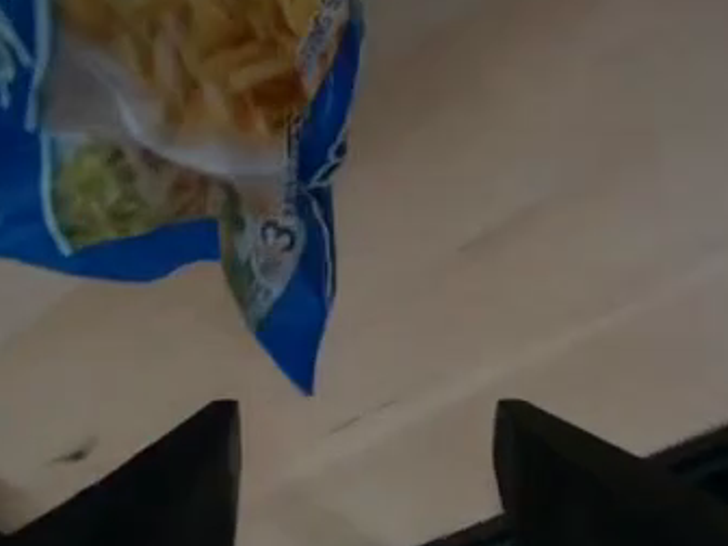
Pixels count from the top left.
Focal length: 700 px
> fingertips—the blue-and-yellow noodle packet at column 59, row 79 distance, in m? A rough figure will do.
I'd put it at 0.07 meters.
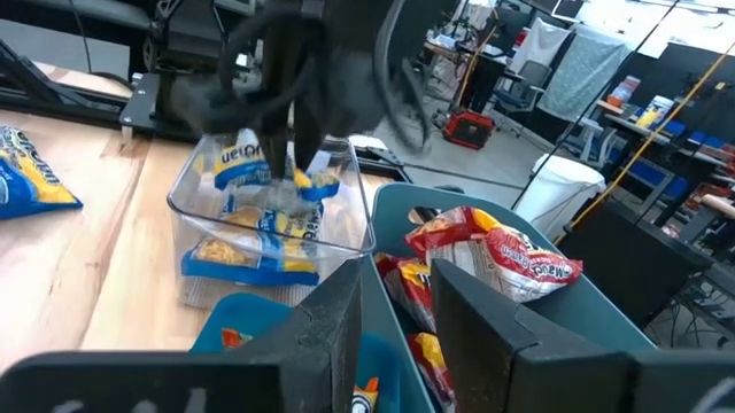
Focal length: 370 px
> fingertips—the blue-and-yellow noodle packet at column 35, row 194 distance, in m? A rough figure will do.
I'd put it at 0.36 meters.
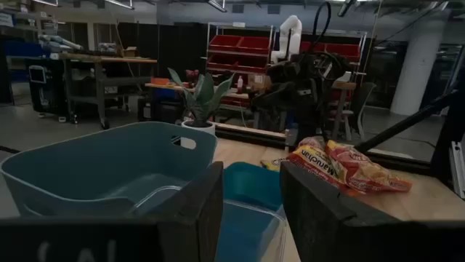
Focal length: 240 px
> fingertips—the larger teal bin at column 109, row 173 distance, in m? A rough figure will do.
I'd put it at 0.40 meters.
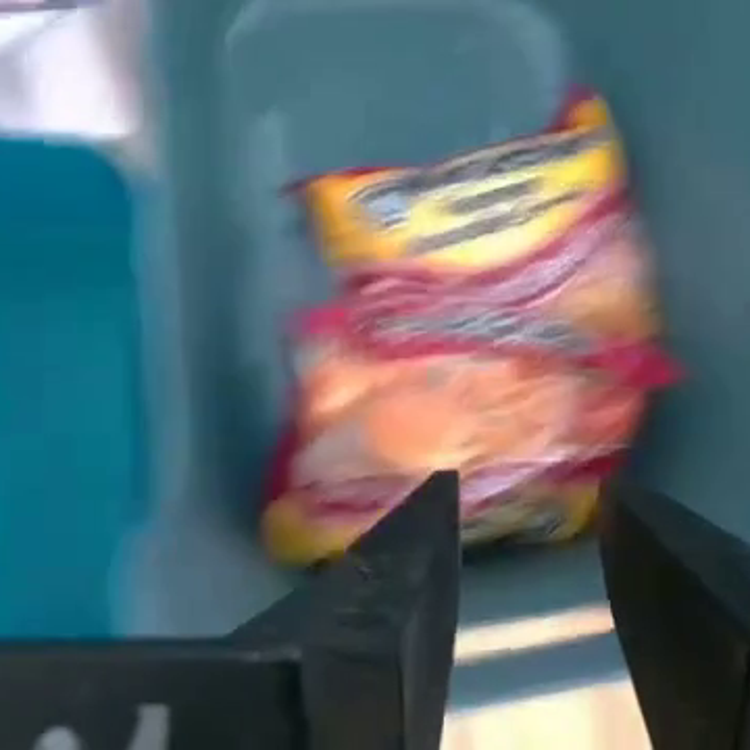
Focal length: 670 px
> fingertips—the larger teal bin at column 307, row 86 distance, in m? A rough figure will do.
I'd put it at 0.23 meters.
